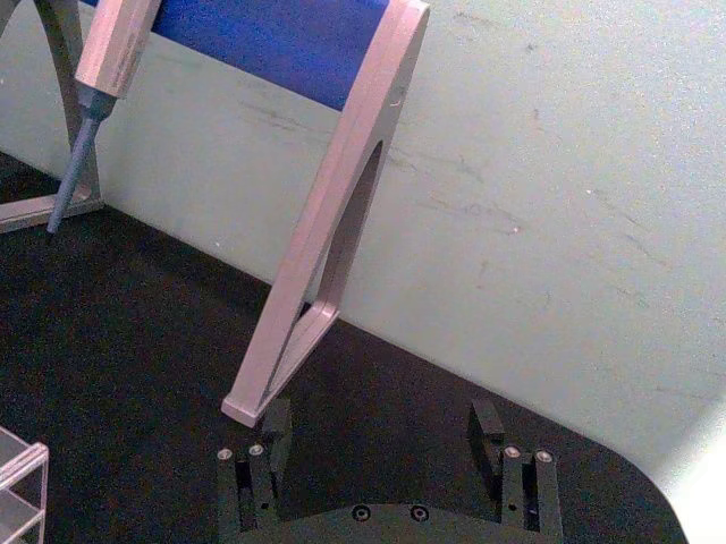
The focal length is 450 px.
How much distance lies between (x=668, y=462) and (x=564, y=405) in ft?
0.351

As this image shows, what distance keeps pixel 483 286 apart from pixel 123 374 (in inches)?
11.67

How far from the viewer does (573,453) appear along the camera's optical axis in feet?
1.285

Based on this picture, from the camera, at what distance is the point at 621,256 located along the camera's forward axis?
1.193 ft

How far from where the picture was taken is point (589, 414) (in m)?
0.415

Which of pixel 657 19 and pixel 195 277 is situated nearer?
pixel 657 19

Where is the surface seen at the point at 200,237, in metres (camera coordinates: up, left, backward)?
(0.037, 0.170, -0.473)

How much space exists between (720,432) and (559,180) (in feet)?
0.877

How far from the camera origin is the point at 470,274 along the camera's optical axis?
0.404 meters

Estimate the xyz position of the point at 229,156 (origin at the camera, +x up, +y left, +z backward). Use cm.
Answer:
(11.3, 12.7, -43.4)

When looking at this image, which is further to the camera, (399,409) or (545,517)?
(399,409)

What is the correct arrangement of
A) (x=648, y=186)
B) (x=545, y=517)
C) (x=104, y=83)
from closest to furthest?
(x=545, y=517) < (x=104, y=83) < (x=648, y=186)

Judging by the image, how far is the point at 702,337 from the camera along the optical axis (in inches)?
14.48

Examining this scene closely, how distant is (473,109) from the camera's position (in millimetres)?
357

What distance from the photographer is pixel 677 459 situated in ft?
1.335

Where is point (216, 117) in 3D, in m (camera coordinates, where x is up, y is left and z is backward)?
(0.148, 0.138, -0.424)

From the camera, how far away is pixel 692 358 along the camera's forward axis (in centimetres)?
37.5

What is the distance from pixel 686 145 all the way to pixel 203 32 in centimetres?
34.6

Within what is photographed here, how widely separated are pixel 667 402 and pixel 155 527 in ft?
1.355

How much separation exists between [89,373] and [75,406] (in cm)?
2.8

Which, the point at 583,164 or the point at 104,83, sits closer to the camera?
the point at 104,83

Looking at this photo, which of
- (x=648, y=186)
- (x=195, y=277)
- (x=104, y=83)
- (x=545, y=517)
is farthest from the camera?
(x=195, y=277)

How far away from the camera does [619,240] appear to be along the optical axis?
14.18 inches
